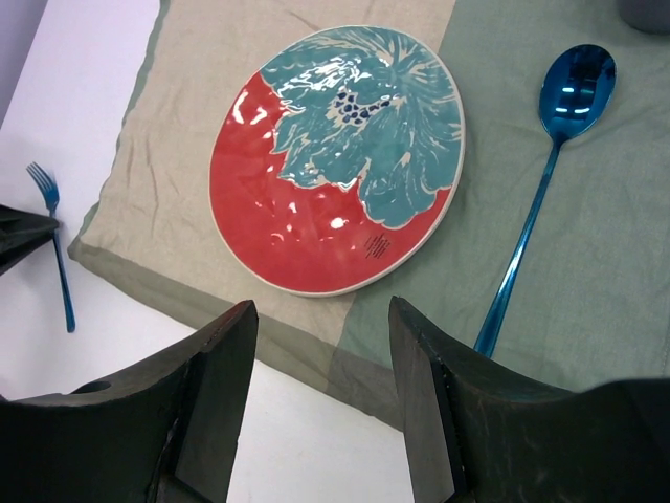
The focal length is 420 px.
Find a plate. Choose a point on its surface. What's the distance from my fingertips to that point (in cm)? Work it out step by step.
Where the fingertips would meet: pixel (322, 308), depth: about 14.9 cm
Plate: pixel (340, 146), depth: about 32.3 cm
Forward = object depth - fingertip depth = 32.3 - 14.9 = 17.4 cm
Right of the fingertips: about 0.8 cm
Down from the fingertips: about -10.4 cm
Total distance = sqrt(forward^2 + right^2 + down^2) = sqrt(17.4^2 + 0.8^2 + (-10.4)^2) = 20.3 cm
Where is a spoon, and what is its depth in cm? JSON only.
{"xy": [578, 88], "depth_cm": 24.5}
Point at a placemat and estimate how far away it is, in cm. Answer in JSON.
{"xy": [587, 324], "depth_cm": 23.7}
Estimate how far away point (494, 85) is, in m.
0.285
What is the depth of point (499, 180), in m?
0.272
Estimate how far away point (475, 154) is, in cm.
28.1
